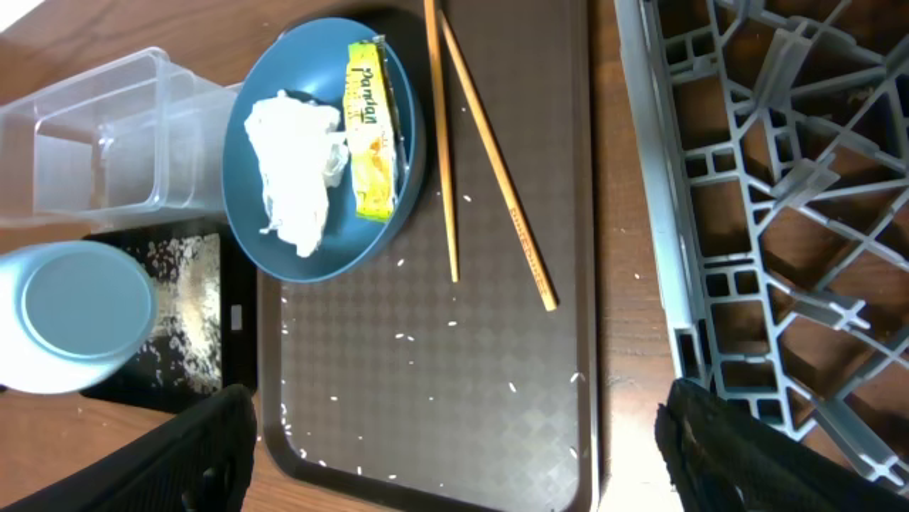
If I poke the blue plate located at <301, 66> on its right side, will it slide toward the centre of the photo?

No.

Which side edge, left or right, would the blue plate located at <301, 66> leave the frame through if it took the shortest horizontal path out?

Left.

